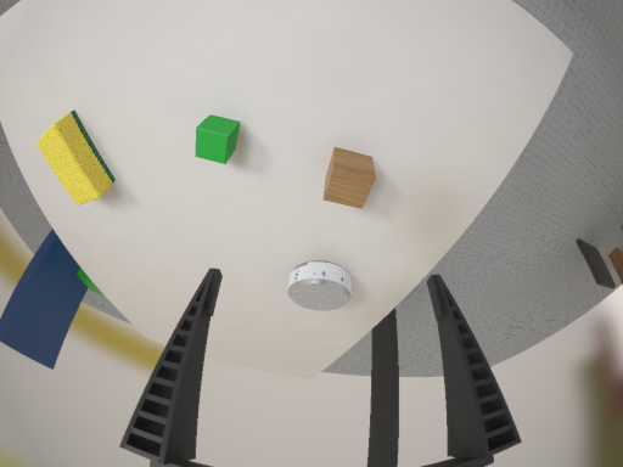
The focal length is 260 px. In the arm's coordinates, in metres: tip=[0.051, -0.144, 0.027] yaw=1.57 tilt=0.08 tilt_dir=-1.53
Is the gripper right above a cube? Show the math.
Cube: at (349, 178)
Where the gripper would land: (334, 171)
Error right in the image ≈ 0.012 m
Error up in the image ≈ -0.004 m
Image right, in the arm's axes = (cos(yaw), sin(yaw)) = (cos(1.57), sin(1.57)) = (0.001, 1.000)
Image up, in the arm's axes = (-sin(yaw), cos(yaw)) = (-1.000, 0.001)
Move = error right × image right + error up × image up = 0.012 × (0.001, 1.000) + (-0.004) × (-1.000, 0.001) = (0.004, 0.012) m
Target = tip + move = (0.051, -0.144) + (0.004, 0.012) = (0.055, -0.132) m
Distance to move = √(0.004² + 0.012²) = 0.013 m
Lined up (within 0.02 m)? 0.013 < 0.02, so yes
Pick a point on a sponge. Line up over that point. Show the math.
Sponge: at (76, 159)
Where the gripper would land: (334, 171)
Error right in the image ≈ -0.282 m
Error up in the image ≈ 0.015 m
Image right, in the arm's axes = (cos(yaw), sin(yaw)) = (cos(1.57), sin(1.57)) = (0.001, 1.000)
Image up, in the arm's axes = (-sin(yaw), cos(yaw)) = (-1.000, 0.001)
Move = error right × image right + error up × image up = -0.282 × (0.001, 1.000) + 0.015 × (-1.000, 0.001) = (-0.015, -0.282) m
Target = tip + move = (0.051, -0.144) + (-0.015, -0.282) = (0.036, -0.426) m
Distance to move = √((-0.015)² + (-0.282)²) = 0.282 m
Lined up already (within 0.02 m)? 0.282 ≥ 0.02, so no
